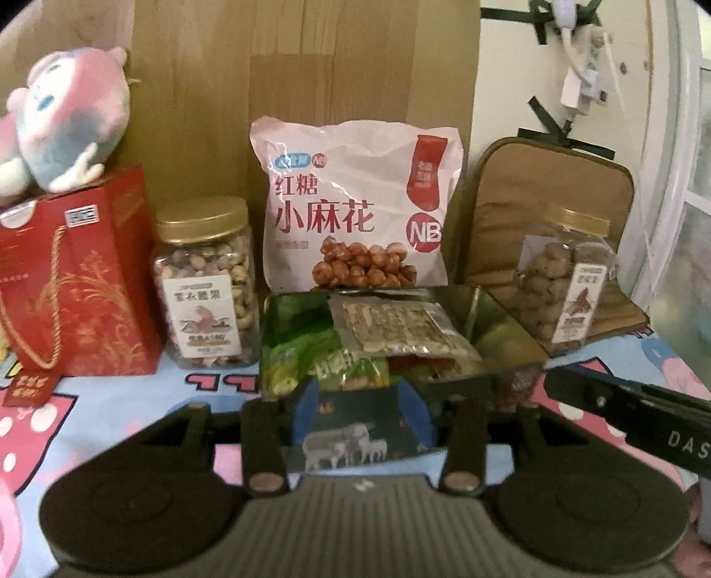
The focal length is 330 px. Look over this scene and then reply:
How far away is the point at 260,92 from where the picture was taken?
276 millimetres

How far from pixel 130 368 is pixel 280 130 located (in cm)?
28.0

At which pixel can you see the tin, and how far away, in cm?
[489, 329], 27.8 cm

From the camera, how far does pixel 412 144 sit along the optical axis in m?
0.32

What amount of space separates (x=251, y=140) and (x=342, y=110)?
10.0cm

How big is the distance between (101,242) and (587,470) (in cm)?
30.9

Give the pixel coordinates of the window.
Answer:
[693, 187]

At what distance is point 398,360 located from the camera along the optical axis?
21.0 cm

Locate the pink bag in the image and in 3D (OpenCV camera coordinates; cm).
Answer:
(356, 209), at (-0.8, -9.1, 30.3)

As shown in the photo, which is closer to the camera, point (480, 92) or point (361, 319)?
point (361, 319)

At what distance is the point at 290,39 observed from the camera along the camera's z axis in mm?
251

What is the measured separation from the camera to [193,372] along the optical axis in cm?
28.8

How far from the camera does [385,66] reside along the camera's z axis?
28.7cm

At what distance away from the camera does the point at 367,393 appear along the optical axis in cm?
18.1

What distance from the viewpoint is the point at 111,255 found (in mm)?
209

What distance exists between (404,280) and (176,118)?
0.30 meters

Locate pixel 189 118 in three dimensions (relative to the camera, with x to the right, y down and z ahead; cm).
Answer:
(-18.3, -19.7, 27.1)

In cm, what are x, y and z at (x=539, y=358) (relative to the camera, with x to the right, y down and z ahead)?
(12.7, 3.8, 21.4)

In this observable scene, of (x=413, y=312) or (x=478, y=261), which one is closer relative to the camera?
(x=413, y=312)

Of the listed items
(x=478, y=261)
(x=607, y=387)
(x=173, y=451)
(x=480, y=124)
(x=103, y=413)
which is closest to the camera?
(x=173, y=451)
